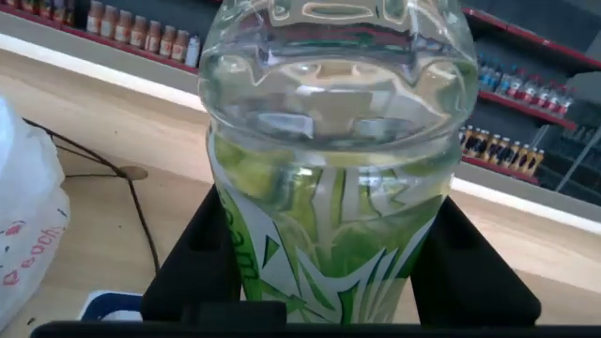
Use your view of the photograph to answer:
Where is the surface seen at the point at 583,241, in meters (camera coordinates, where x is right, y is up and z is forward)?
(0.582, -0.145, 0.620)

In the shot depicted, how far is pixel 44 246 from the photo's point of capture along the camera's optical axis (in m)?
0.27

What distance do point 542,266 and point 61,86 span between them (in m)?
0.97

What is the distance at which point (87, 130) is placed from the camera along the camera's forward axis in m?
0.53

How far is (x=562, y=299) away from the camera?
0.59 metres

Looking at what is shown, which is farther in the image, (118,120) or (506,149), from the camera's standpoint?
(506,149)

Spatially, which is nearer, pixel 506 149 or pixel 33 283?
pixel 33 283

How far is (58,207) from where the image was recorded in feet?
1.01

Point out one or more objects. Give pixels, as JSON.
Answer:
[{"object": "clear bottle", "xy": [334, 112]}]

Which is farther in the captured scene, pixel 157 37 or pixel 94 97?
pixel 157 37

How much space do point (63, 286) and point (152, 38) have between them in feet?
5.86

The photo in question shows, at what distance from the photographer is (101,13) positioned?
64.26 inches

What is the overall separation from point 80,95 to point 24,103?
9.6cm

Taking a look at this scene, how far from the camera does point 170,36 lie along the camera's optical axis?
5.732ft

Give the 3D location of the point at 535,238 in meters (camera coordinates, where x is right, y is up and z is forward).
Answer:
(0.476, -0.135, 0.609)

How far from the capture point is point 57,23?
158.4 cm

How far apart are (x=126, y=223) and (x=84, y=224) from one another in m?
0.04

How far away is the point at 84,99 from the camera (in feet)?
1.68
